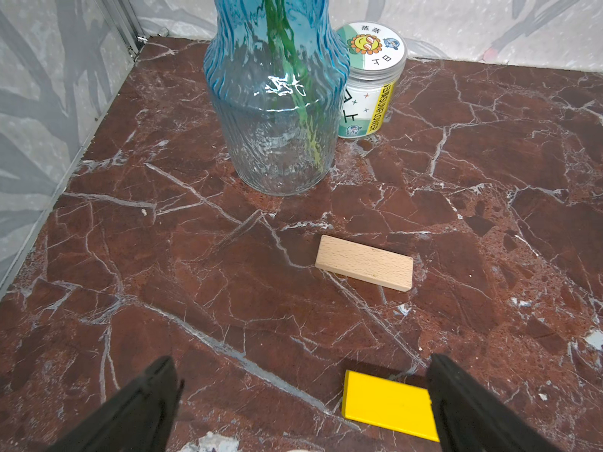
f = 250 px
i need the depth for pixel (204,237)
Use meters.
0.263 meters
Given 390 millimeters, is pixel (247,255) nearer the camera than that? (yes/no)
yes
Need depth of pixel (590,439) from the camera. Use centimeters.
19.8 centimeters
